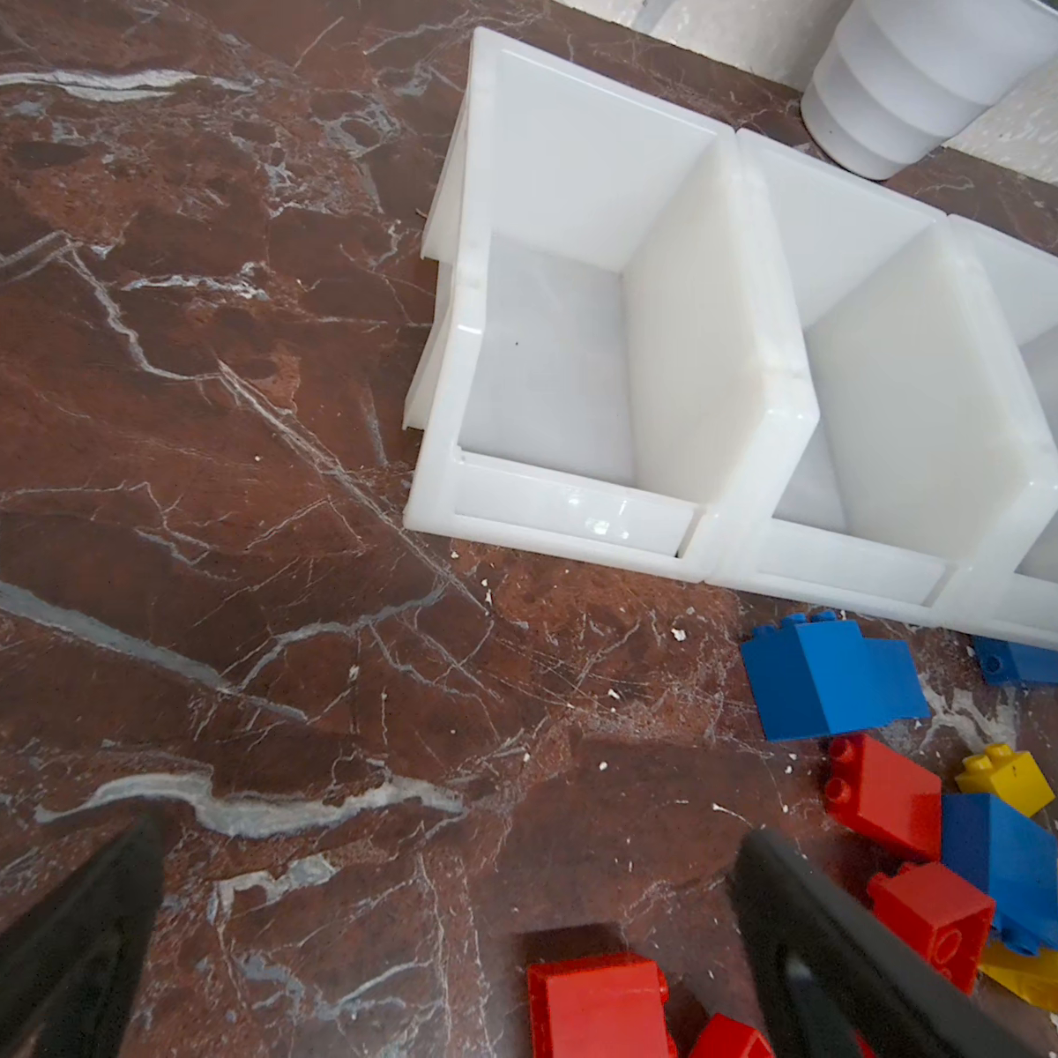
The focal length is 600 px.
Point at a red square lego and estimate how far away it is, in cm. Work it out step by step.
Location: (884, 795)
Edges: (866, 835), (908, 759)
Apparent size = √((908 − 866)² + (835 − 759)²) = 87 px
True size ≈ 3.6 cm
Depth = focal length × true size ÷ apparent size = 600 × 3.6 ÷ 87 = 24.8 cm
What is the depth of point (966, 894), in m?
0.211
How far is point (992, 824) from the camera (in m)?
0.226
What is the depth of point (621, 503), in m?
0.214
